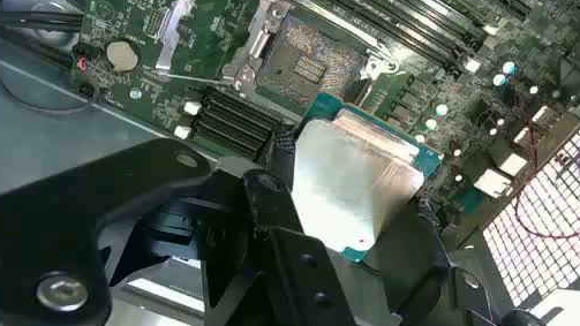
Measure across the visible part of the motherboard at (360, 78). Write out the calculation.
Real size ≈ 33.0 cm
Endpoints: (74, 78), (559, 78)
Size in the image = 559 - 74 = 485 px
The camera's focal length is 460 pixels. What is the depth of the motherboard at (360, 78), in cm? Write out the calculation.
Depth = focal length * real size / size in the image = 460 * 33.0 / 485 = 31.3 cm
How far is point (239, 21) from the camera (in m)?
0.289
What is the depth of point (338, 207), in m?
0.149
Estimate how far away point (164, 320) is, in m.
0.408
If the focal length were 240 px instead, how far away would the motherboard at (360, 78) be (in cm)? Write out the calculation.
Depth = focal length * real size / size in the image = 240 * 33.0 / 485 = 16.3 cm
